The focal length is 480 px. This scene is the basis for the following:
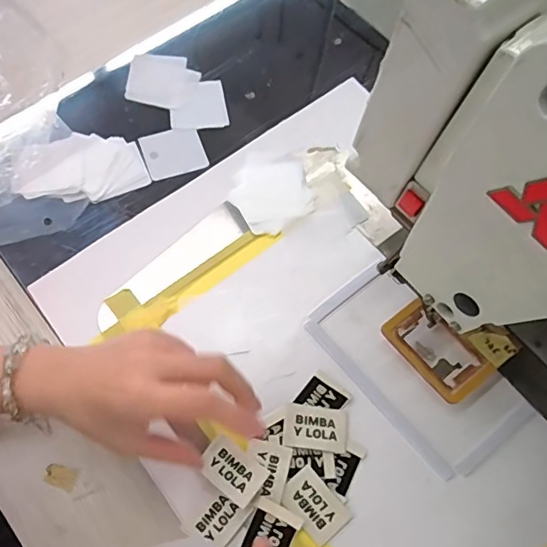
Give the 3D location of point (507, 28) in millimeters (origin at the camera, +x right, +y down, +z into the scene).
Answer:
(95, -99, 234)

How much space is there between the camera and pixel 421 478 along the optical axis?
37.2cm

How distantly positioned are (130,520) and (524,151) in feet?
1.12

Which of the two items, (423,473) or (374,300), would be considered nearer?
(423,473)

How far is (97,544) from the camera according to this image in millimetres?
334

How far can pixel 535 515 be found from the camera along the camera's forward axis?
371 millimetres

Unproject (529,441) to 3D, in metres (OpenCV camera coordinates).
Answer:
(0.197, 0.134, 0.395)

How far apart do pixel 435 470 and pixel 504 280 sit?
0.17 metres

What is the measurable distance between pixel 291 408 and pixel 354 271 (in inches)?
5.39

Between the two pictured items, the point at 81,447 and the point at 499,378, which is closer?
the point at 81,447

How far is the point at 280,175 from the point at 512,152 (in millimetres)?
264

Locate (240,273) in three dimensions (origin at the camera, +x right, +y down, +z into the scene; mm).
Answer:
(-31, 2, 431)

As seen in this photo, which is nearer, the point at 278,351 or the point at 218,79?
the point at 278,351

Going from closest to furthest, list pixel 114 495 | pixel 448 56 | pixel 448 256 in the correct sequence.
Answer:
pixel 448 56
pixel 448 256
pixel 114 495

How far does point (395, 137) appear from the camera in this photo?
29.9cm

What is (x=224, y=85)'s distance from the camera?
53.2 cm

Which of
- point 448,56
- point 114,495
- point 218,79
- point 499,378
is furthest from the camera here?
point 218,79

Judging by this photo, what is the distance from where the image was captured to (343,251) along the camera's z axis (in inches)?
17.79

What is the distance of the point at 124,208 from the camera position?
0.45 m

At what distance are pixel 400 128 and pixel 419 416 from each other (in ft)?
0.74

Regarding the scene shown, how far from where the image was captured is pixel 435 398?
40.3 cm

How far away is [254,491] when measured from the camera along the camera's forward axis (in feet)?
1.12

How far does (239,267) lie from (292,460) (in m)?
0.17
